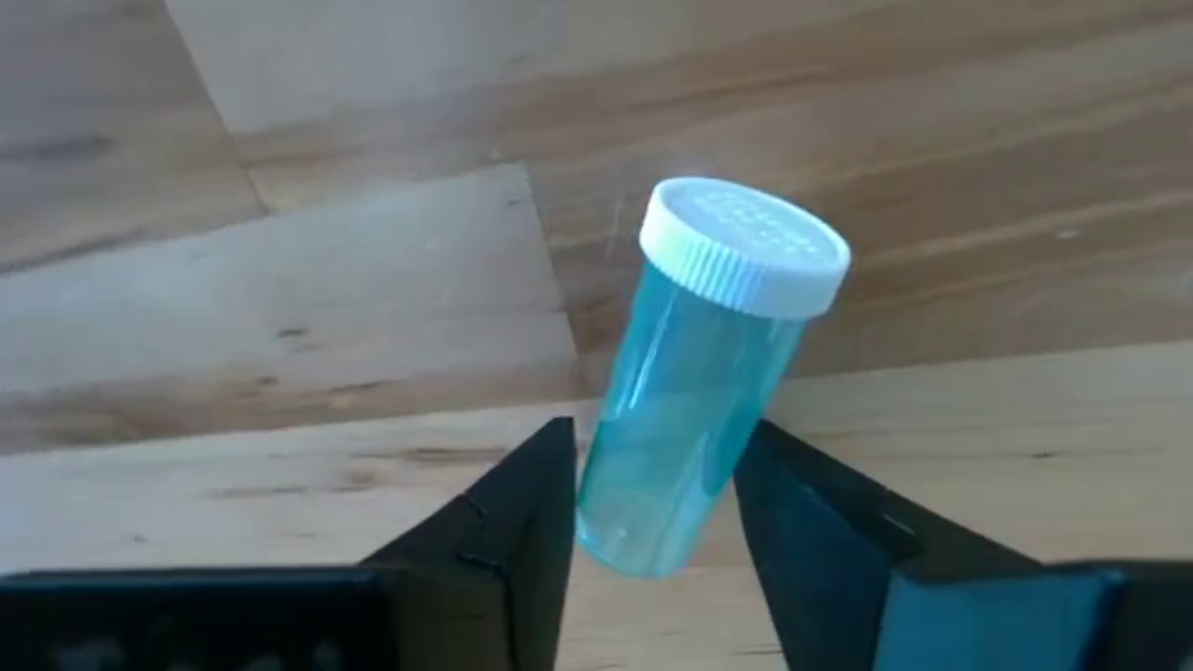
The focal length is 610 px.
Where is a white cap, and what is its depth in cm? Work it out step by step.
Location: (742, 248)
Opposite edges: (646, 217), (841, 282)
Size in the image = √((841 − 646)² + (282 − 217)²) = 206 px
Actual size ≈ 2.4 cm
Depth = focal length × actual size ÷ size in the image = 610 × 2.4 ÷ 206 = 7.1 cm
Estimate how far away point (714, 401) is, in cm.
8.1
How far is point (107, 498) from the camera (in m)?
0.154
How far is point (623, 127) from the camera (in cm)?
8.6
